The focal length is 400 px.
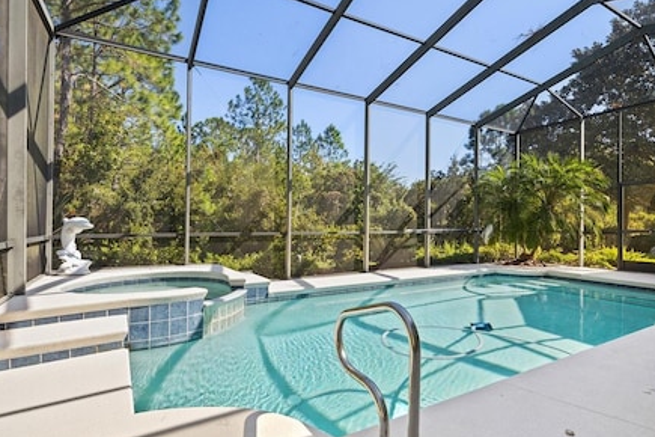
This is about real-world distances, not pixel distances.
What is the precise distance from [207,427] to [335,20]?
609 cm

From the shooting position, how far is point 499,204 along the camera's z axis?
31.5 feet

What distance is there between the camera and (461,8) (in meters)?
6.33

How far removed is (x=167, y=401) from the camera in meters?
3.32

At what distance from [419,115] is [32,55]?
23.8ft

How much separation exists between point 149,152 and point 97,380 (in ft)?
17.6

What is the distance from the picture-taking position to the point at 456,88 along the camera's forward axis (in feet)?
28.6

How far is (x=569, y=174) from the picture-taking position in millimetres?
8912

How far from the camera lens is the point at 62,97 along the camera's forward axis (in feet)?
23.0

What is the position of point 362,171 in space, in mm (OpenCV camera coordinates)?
(830, -1054, 8814)

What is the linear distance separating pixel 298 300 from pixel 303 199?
2.42m

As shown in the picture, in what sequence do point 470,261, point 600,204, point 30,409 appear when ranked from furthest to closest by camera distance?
point 470,261, point 600,204, point 30,409

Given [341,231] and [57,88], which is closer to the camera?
[57,88]

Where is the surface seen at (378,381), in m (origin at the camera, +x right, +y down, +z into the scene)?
(0.51, 1.54, 3.69)

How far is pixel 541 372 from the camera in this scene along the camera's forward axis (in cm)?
283

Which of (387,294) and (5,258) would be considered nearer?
(5,258)

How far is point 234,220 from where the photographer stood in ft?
25.8

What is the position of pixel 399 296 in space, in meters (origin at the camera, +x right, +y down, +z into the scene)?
(1.39, 1.45, 7.28)

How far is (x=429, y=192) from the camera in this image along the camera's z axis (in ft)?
31.5

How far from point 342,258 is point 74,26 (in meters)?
6.13

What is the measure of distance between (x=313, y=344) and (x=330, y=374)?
880 millimetres

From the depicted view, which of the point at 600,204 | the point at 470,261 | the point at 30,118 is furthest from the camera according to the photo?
the point at 470,261

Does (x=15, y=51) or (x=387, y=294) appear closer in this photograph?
(x=15, y=51)
